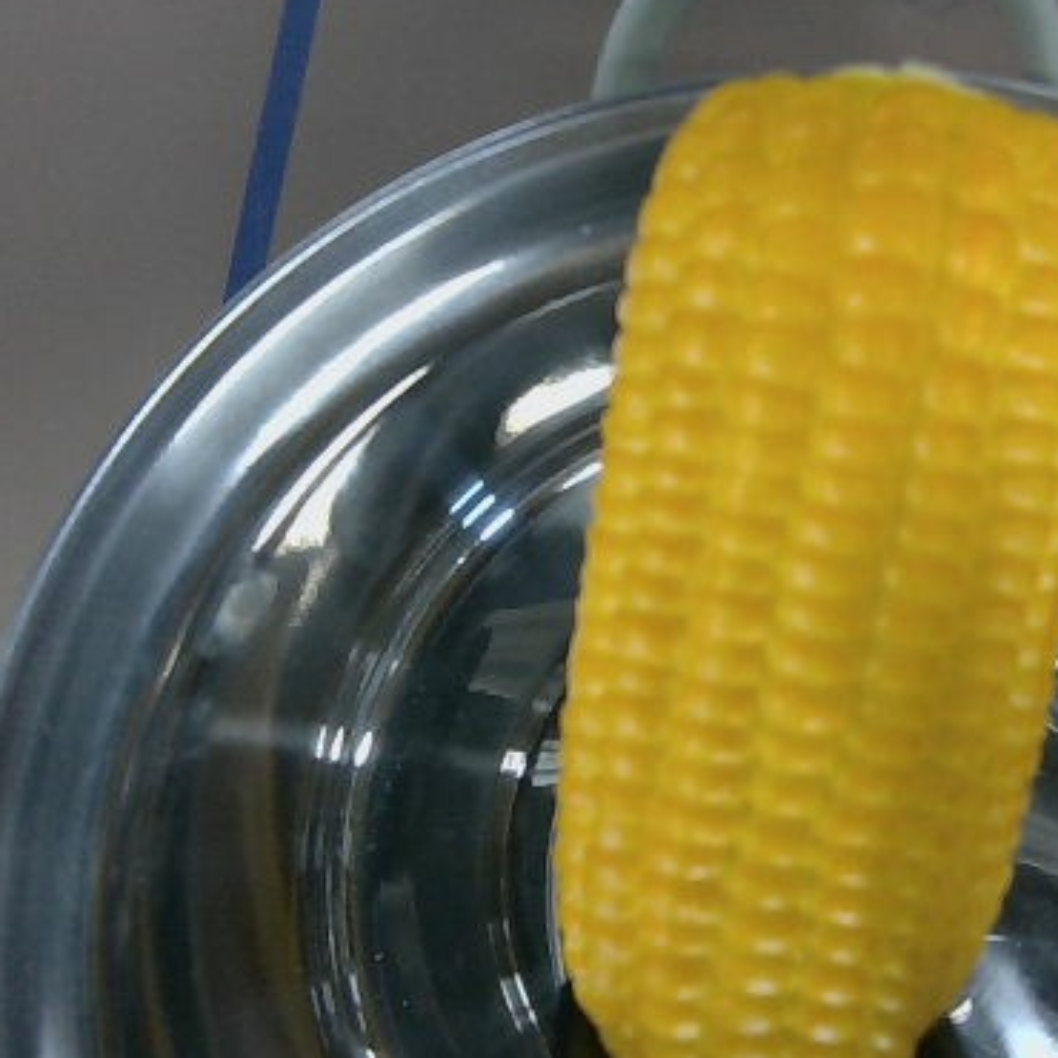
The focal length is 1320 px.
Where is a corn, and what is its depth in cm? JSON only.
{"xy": [876, 307], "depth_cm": 11.8}
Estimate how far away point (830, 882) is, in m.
0.127
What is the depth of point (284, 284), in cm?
19.2
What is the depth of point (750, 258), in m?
0.120
